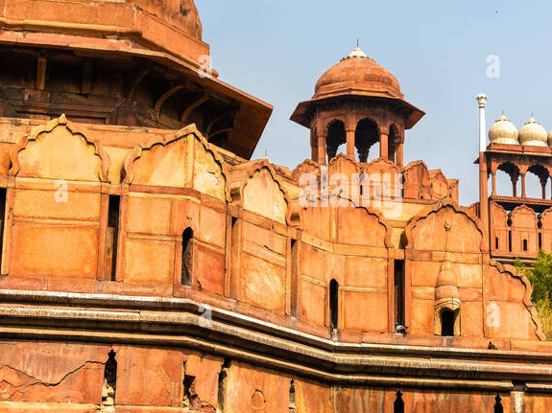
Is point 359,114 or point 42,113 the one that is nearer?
point 42,113

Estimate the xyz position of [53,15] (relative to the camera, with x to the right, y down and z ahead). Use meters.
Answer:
(-2.46, -2.11, 16.00)

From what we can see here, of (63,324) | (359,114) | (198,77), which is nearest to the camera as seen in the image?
(63,324)

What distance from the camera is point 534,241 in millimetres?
51627

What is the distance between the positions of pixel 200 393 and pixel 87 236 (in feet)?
6.13

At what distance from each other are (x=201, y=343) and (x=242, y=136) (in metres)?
4.77

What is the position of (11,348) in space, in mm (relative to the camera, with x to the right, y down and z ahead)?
(-2453, 1319, 13363)

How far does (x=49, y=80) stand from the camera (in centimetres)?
1567

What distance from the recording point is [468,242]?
16169mm

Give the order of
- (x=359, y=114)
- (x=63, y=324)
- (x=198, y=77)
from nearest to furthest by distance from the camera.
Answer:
(x=63, y=324) → (x=198, y=77) → (x=359, y=114)

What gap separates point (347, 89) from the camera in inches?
1901

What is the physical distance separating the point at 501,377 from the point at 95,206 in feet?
16.0

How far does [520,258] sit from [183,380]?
3807 cm

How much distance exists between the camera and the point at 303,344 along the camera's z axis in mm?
14892

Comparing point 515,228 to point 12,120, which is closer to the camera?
point 12,120

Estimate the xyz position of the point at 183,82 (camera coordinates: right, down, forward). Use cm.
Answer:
(-103, -138, 1608)

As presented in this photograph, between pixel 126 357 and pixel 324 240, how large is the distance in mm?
3196

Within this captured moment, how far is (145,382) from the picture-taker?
1339cm

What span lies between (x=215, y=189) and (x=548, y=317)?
18.5 feet

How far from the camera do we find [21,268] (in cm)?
1371

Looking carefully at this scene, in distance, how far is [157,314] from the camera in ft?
44.2

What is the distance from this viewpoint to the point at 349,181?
16.6 metres

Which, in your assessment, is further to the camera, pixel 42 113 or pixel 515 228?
pixel 515 228
